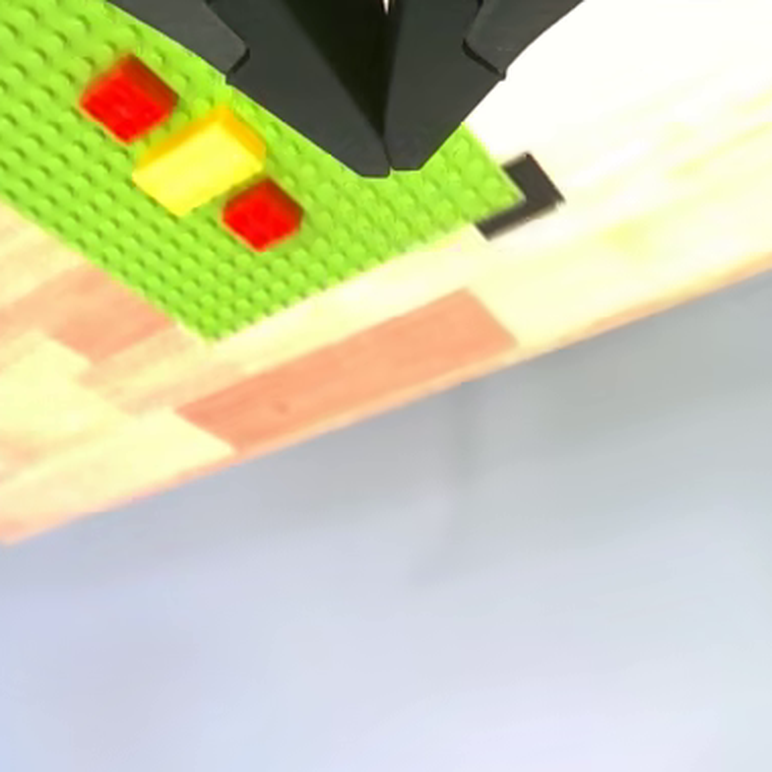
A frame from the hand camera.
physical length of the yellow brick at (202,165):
0.069 meters
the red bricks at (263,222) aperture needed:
0.037 meters
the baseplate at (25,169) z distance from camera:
0.443 meters
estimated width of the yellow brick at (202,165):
0.041 meters
